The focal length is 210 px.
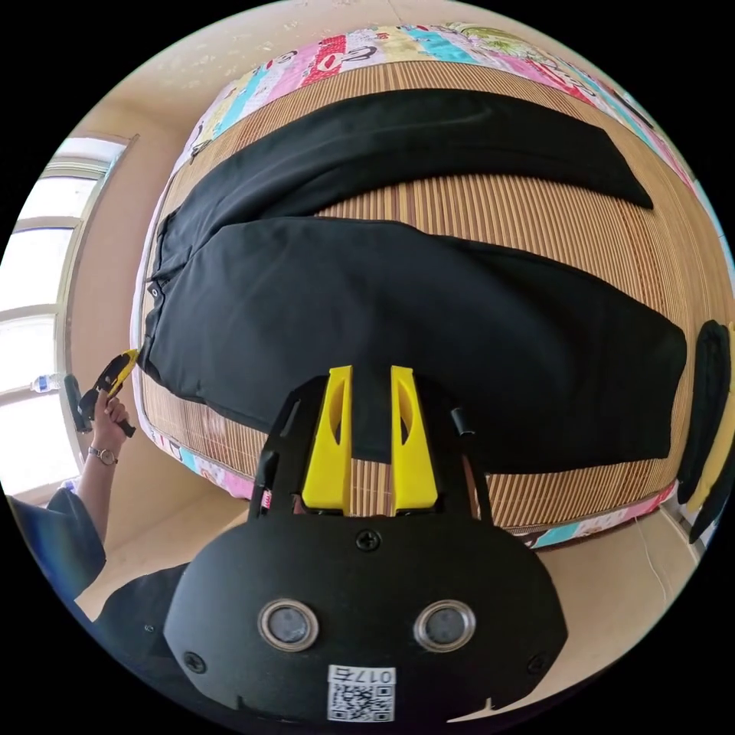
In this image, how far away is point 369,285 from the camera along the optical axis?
17.5 centimetres

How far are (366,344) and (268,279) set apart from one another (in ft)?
0.449

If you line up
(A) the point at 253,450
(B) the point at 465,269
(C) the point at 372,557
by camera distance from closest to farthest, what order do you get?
(C) the point at 372,557, (B) the point at 465,269, (A) the point at 253,450

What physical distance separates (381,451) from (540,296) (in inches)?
7.71

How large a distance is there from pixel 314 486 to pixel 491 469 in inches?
6.53

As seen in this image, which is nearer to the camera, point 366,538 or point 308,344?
point 366,538

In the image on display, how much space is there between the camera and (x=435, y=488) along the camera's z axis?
0.062 meters

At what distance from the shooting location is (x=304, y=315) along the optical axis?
0.637 feet

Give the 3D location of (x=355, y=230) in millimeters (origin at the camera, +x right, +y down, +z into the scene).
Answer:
(-13, -137, 176)

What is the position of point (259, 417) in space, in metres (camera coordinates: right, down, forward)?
(-0.124, 0.047, 0.220)

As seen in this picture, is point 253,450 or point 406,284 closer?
point 406,284

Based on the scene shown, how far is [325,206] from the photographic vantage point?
201mm

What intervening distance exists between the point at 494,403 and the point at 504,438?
0.032 m

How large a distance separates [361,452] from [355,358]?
87 millimetres

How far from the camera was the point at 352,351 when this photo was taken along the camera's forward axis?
183 mm

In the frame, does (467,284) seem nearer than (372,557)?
No

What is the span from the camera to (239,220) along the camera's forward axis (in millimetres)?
234

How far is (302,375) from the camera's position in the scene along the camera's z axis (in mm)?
199

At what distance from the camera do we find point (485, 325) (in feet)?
0.499

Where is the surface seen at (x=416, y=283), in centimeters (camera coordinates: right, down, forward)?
(3.8, -7.6, 16.4)

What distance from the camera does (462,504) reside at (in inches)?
2.24

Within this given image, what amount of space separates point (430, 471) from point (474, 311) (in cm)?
13.5

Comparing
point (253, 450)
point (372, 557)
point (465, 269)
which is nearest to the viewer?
point (372, 557)
